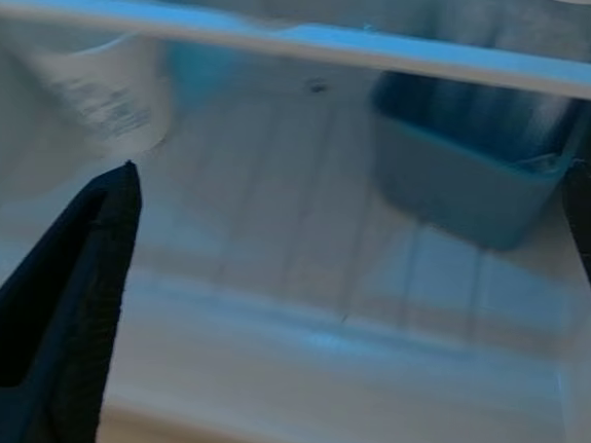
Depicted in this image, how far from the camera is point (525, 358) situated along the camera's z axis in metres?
0.30

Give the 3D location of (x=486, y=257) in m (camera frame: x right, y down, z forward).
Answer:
(0.092, 0.017, 0.324)

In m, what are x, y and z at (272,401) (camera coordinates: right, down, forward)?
(-0.010, 0.081, 0.302)

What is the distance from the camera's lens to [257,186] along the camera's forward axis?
0.36 metres

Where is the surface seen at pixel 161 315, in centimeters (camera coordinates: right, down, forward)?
(-6.5, 4.5, 32.6)

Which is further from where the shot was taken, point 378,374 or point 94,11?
point 378,374

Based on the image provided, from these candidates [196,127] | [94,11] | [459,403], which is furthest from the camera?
[196,127]

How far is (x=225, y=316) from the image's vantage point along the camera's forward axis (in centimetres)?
32.2

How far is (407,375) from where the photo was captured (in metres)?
0.30

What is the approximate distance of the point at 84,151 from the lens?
1.249ft

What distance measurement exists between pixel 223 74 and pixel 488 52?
0.762ft

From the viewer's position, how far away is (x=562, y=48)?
0.22 m

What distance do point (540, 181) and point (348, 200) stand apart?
0.11 m

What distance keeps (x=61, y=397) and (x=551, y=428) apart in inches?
9.95

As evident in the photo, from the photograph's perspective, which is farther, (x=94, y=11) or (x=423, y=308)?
(x=423, y=308)

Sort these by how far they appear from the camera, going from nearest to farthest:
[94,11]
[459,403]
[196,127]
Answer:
[94,11] < [459,403] < [196,127]

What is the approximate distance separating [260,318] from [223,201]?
7.0 cm

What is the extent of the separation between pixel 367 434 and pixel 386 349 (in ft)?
0.13

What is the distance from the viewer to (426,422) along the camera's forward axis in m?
0.29

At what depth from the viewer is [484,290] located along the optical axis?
1.038 feet

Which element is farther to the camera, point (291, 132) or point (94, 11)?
point (291, 132)

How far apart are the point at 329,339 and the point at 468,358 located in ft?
0.21

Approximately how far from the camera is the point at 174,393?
0.31 metres
